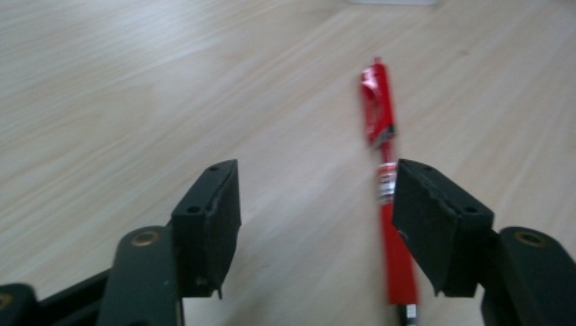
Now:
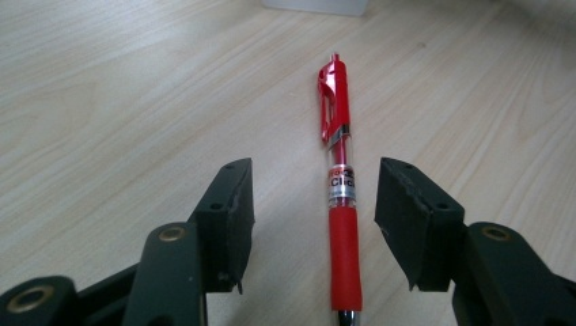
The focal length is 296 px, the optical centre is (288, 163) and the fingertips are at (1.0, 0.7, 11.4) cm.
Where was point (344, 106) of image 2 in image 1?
[387, 109]
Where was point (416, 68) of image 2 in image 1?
[460, 74]
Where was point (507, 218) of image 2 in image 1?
[561, 227]
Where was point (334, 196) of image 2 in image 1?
[383, 193]
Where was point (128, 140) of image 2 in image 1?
[184, 139]
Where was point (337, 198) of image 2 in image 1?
[386, 196]
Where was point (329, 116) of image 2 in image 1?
[374, 118]
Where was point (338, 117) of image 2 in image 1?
[382, 119]
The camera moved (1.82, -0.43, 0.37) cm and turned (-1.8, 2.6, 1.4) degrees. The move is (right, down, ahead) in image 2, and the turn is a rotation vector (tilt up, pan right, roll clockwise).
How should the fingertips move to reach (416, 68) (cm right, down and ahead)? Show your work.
Same point in image 1: (460, 74)
Lens distortion: small
Corrected for the turn = (460, 74) rotated by (1.8, -2.6, -1.4) degrees = (442, 62)
Shift in x = 442 − 416 = 26 px
Pixels from centre = 442 − 288 = 154 px
Depth = (focal length × move right − pixels from centre × move ahead) / shift = (296 × 1.82 − 154 × 0.37) / 26 = (538.72 − 56.98) / 26 = 481.74 / 26 = 18.5 cm
Right of the camera = (x − centre x) × depth / focal length = (416 − 288) × 18.5 / 296 = 8.0 cm
Down from the camera = (y − centre y) × depth / focal length = (68 − 163) × 18.5 / 296 = -5.9 cm
Offset = (right, down, depth) − fingertips = (8.0, -5.9, 18.5) − (1.0, 0.7, 11.4) = (7.0, -6.6, 7.1) cm
Between the fingers? no
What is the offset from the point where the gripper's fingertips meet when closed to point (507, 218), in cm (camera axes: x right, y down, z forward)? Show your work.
Same point in image 1: (561, 227)
Lens distortion: small
Corrected for the turn = (561, 227) rotated by (1.8, -2.6, -1.4) degrees = (537, 209)
Shift in x = 537 − 507 = 30 px
Pixels from centre = 537 − 288 = 249 px
Depth = (focal length × move right − pixels from centre × move ahead) / shift = (296 × 1.82 − 249 × 0.37) / 30 = (538.72 − 92.13) / 30 = 446.59 / 30 = 14.9 cm
Right of the camera ≈ 11.2 cm
Down from the camera ≈ 2.8 cm
Offset = (right, down, depth) − fingertips = (11.2, 2.8, 14.9) − (1.0, 0.7, 11.4) = (10.2, 2.1, 3.5) cm
Between the fingers? no
